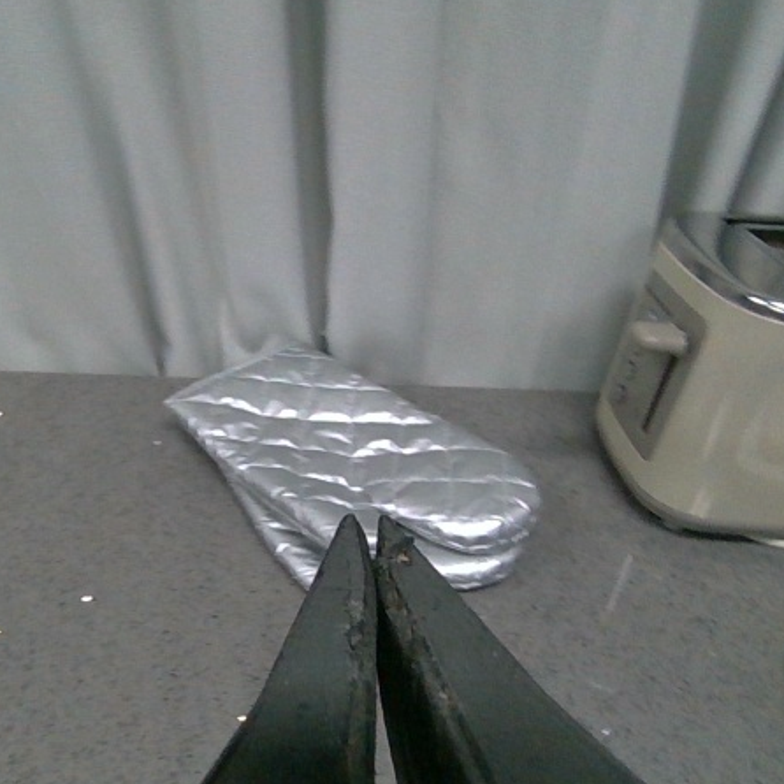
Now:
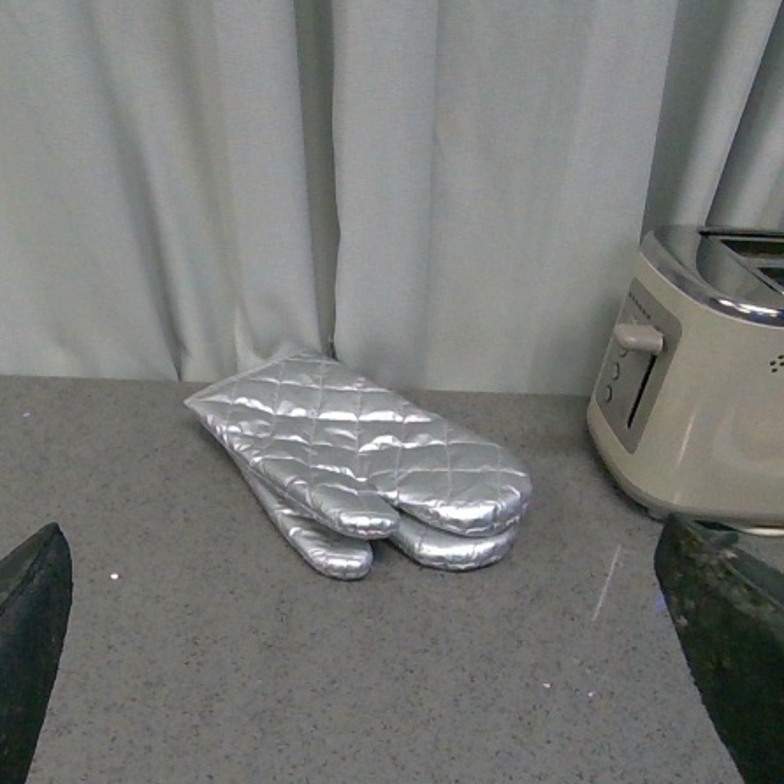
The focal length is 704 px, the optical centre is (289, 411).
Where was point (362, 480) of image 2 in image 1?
[357, 490]
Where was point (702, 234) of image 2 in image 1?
[728, 222]
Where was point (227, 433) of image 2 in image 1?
[211, 437]
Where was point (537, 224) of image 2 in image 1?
[545, 209]
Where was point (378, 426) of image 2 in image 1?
[374, 428]
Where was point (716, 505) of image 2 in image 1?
[738, 516]
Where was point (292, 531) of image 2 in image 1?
[280, 548]
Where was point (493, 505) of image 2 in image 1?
[498, 520]
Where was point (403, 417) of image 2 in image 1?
[401, 419]
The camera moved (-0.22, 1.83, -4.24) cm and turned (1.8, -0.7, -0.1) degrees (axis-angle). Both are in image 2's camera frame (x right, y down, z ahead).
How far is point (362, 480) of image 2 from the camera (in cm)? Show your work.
Same point in image 1: (357, 490)
Lens distortion: small
With the camera's turn undone = (357, 490) rotated by (-1.8, 0.7, 0.1) degrees = (366, 513)
Shift in y = 513 - 480 = 33 px
Pixels from centre = 513 - 411 = 102 px
Depth = (focal length * move down - pixels from centre * move ahead) / shift = (704 * 1.83 - 102 * (-4.24)) / 33 = (1288.32 - (-432.48)) / 33 = 1720.8 / 33 = 52.1 cm
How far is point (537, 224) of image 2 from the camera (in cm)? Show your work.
Same point in image 1: (545, 209)
Lens distortion: small
With the camera's turn undone = (545, 209) rotated by (-1.8, 0.7, 0.1) degrees = (553, 232)
Shift in x = 553 - 537 = 16 px
Pixels from centre = 553 - 289 = 264 px
Depth = (focal length * move right - pixels from centre * move ahead) / shift = (704 * (-0.22) - 264 * (-4.24)) / 16 = (-154.88 - (-1119.36)) / 16 = 964.48 / 16 = 60.3 cm
